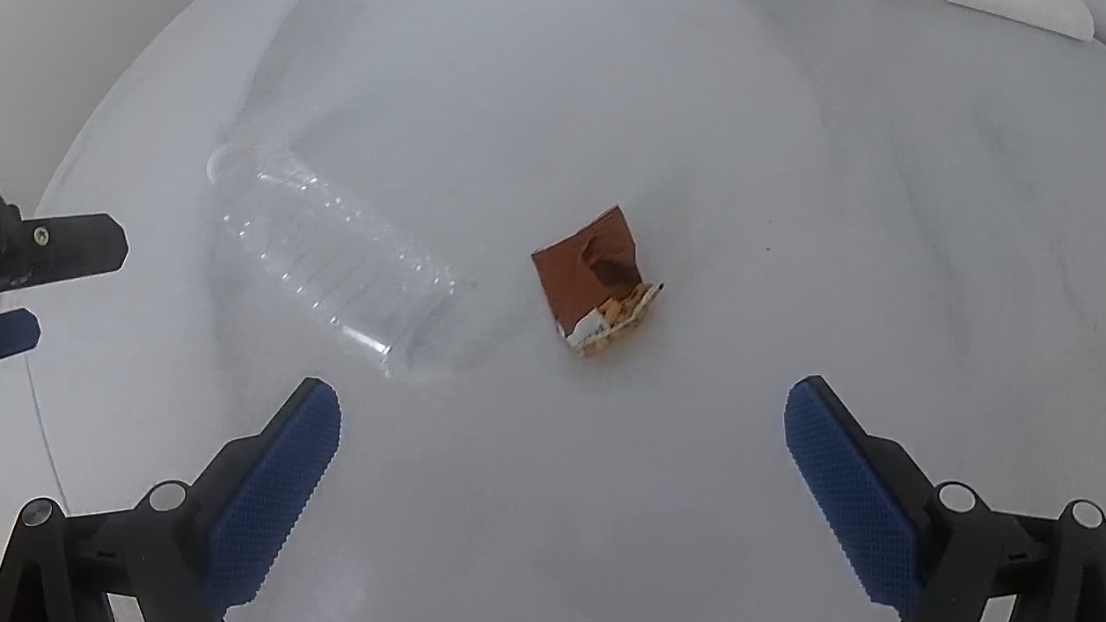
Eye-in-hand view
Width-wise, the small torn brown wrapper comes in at 4.5 cm.
